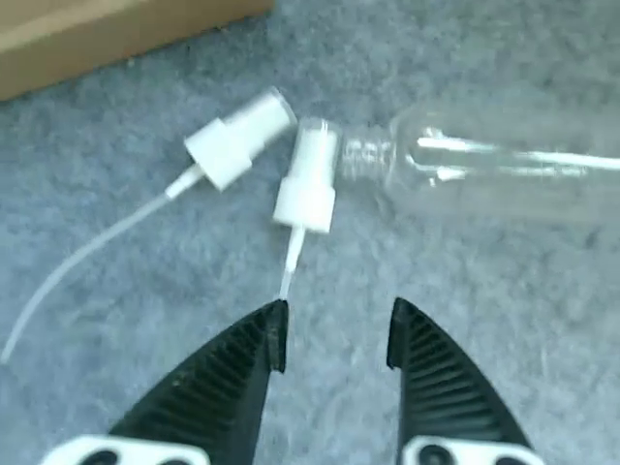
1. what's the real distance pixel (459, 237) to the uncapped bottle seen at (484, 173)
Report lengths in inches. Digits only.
1.1
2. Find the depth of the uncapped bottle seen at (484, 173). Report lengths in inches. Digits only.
7.3
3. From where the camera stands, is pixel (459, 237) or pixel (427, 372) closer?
pixel (427, 372)
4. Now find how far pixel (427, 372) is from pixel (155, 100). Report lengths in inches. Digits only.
6.0
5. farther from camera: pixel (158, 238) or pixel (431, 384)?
pixel (158, 238)
